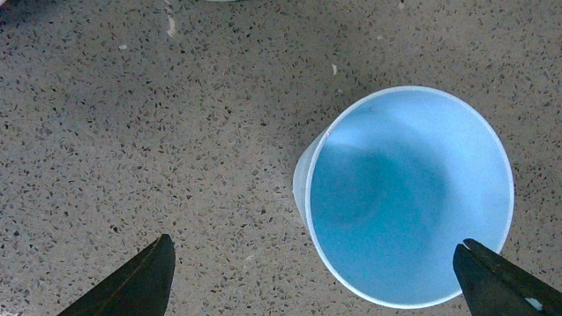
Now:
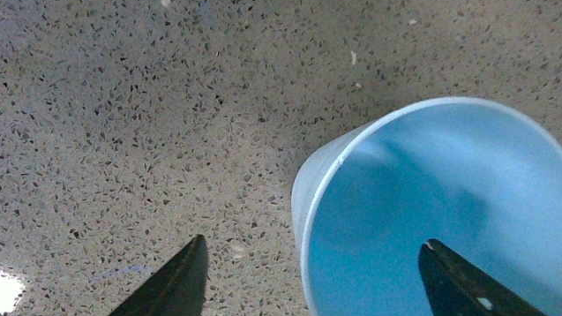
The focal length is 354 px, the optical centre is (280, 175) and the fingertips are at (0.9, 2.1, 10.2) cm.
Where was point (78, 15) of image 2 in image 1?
[111, 50]
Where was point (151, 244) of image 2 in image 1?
[178, 234]
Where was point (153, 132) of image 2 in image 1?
[176, 140]
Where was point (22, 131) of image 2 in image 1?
[68, 146]
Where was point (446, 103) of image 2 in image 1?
[397, 94]
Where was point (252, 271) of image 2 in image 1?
[264, 251]
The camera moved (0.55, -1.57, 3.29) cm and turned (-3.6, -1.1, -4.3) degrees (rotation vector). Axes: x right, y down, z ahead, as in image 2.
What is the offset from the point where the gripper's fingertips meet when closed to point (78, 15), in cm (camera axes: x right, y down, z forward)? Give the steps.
Match in image 1: (111, 50)
Lens distortion: small
Corrected for the turn = (111, 50) rotated by (3.6, 1.1, 4.3) degrees = (126, 13)
Shift in x = 126 - 78 = 48 px
Pixels from centre = 126 - 280 = -154 px
Depth = (focal length * move right - pixels from centre * move ahead) / shift = (354 * 0.55 - (-154) * 3.29) / 48 = (194.7 - (-506.66)) / 48 = 701.36 / 48 = 14.6 cm
Right of the camera = (x - centre x) * depth / focal length = (78 - 280) * 14.6 / 354 = -8.3 cm
Down from the camera = (y - centre y) * depth / focal length = (15 - 175) * 14.6 / 354 = -6.6 cm
Offset = (right, down, depth) - fingertips = (-8.3, -6.6, 14.6) - (0.9, 2.1, 10.2) = (-9.2, -8.7, 4.4) cm
Would closing now pinch that exact spot? no
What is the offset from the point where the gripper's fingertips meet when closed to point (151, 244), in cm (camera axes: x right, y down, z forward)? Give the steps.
Match in image 1: (178, 234)
Lens distortion: small
Corrected for the turn = (178, 234) rotated by (3.6, 1.1, 4.3) degrees = (183, 204)
Shift in y = 204 - 244 = -40 px
Pixels from centre = 204 - 175 = 29 px
Depth = (focal length * move down - pixels from centre * move ahead) / shift = (354 * (-1.57) - 29 * 3.29) / (-40) = (-555.78 - 95.41) / (-40) = -651.19 / (-40) = 16.3 cm
Right of the camera = (x - centre x) * depth / focal length = (151 - 280) * 16.3 / 354 = -5.9 cm
Down from the camera = (y - centre y) * depth / focal length = (244 - 175) * 16.3 / 354 = 3.2 cm
Offset = (right, down, depth) - fingertips = (-5.9, 3.2, 16.3) - (0.9, 2.1, 10.2) = (-6.8, 1.1, 6.1) cm
Would closing now pinch that exact spot? no
